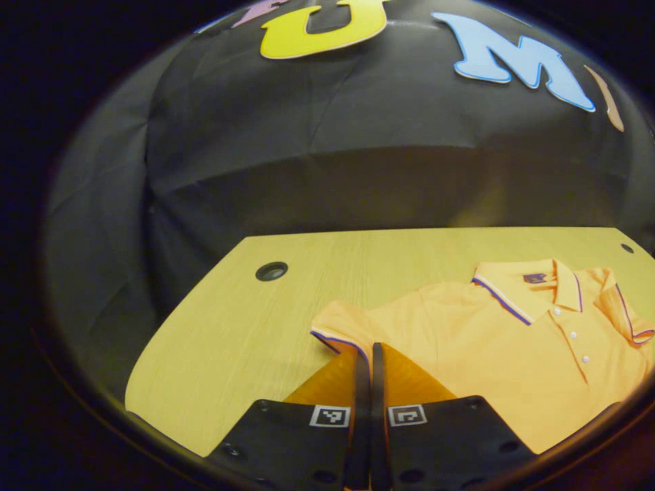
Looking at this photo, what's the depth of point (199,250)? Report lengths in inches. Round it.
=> Point (199,250) sits about 25 inches away.
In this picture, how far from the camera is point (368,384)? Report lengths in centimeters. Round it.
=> Estimated at 9 centimeters.
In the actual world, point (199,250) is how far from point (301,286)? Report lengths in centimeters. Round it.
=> Estimated: 51 centimeters.
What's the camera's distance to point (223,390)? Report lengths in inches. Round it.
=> 6 inches, roughly.
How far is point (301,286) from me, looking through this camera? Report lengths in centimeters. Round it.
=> 31 centimeters.
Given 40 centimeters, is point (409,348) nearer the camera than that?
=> yep
